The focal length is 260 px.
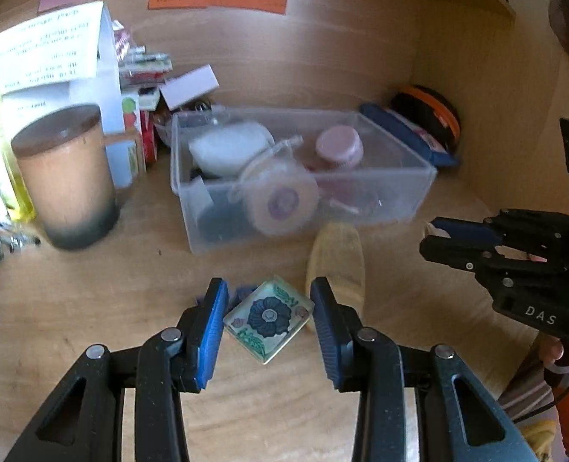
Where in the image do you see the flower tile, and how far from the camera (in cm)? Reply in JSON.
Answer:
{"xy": [268, 321], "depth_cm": 11.0}

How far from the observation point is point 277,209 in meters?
0.209

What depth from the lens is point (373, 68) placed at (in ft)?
1.399

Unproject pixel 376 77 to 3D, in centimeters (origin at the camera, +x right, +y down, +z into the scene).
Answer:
(19.3, -30.9, 44.4)

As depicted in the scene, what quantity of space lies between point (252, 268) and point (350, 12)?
45.4cm

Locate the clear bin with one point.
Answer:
(399, 203)

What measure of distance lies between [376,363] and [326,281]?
0.169 ft

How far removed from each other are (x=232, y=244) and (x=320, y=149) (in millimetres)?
185

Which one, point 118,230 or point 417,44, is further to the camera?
point 417,44

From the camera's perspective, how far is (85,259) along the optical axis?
18.6cm

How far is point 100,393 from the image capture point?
0.150 feet

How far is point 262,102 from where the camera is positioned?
0.406 m

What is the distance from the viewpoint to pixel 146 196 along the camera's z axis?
10.40 inches

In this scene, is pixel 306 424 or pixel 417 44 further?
pixel 417 44

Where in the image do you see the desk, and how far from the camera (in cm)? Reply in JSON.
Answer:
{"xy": [100, 306], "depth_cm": 16.0}

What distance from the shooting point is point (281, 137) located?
1.089 ft

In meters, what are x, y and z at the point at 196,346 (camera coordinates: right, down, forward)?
(-0.027, 0.036, 0.072)

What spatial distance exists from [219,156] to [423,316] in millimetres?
229

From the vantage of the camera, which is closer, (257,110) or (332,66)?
(257,110)

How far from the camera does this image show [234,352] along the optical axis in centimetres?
16.1
